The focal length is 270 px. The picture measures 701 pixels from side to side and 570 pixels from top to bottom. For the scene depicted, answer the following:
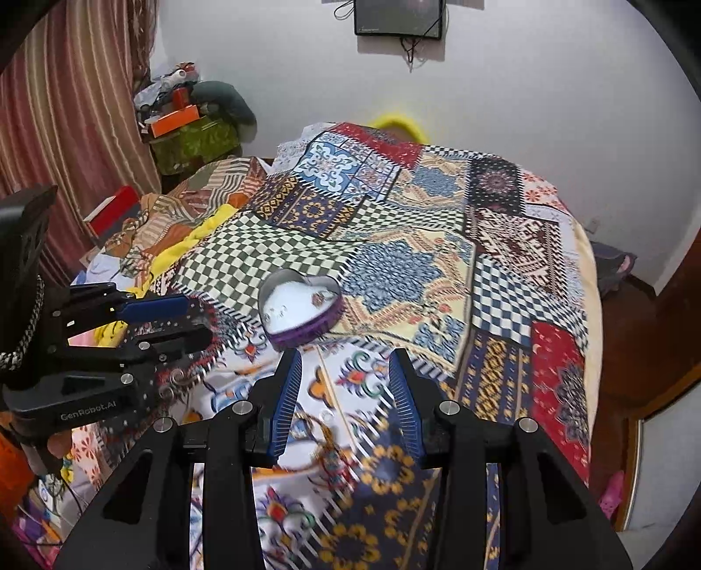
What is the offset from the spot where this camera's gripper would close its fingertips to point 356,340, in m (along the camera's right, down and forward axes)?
(0.014, 0.013, 0.137)

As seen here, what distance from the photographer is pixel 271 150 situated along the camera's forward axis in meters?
1.555

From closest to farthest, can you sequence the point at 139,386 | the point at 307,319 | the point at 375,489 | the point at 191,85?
the point at 139,386 < the point at 375,489 < the point at 307,319 < the point at 191,85

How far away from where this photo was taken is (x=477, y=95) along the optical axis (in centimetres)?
88.3

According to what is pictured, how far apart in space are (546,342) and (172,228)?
96.5cm

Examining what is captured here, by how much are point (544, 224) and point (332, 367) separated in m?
0.542

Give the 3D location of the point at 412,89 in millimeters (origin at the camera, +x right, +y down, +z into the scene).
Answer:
(336, -954, 995)

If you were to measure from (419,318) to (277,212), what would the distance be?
1.121 ft

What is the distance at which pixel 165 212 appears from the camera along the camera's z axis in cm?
79.0

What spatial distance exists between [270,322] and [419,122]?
4.201 ft

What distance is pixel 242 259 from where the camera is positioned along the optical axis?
0.387 metres

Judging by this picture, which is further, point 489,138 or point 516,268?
point 489,138

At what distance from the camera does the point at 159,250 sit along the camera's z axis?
64.1 cm

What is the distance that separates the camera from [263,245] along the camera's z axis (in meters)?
0.408

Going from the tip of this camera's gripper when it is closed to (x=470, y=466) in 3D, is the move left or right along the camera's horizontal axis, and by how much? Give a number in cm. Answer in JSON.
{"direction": "right", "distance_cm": 3.1}

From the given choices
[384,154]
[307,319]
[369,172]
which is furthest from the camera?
[384,154]

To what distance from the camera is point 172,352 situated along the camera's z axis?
13.4 cm

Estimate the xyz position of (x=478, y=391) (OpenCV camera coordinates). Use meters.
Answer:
(0.136, 0.101, 0.232)

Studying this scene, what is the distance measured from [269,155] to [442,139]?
43.09 inches

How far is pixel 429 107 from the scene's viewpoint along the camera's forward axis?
1033 mm

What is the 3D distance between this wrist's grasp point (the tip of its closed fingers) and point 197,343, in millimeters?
96

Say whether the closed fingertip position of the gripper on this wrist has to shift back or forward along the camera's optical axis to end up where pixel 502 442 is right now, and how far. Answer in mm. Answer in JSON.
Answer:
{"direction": "back", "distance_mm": 70}

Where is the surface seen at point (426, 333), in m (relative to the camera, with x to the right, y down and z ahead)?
(0.087, 0.044, 0.265)

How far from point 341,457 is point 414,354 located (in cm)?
11.8

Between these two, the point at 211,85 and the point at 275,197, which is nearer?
the point at 275,197

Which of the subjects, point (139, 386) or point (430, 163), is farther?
point (430, 163)

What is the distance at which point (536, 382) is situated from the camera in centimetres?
22.7
